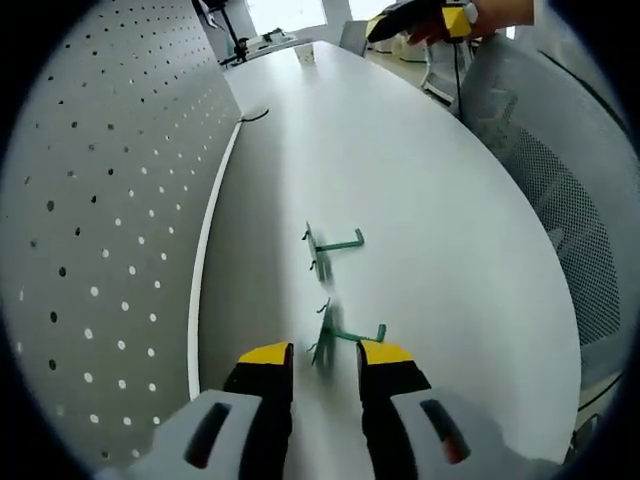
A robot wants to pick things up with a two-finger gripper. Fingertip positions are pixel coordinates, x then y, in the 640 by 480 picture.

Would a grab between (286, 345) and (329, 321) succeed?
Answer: No

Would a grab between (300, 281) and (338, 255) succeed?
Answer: Yes

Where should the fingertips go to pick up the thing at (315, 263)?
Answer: [[299, 267], [335, 261]]

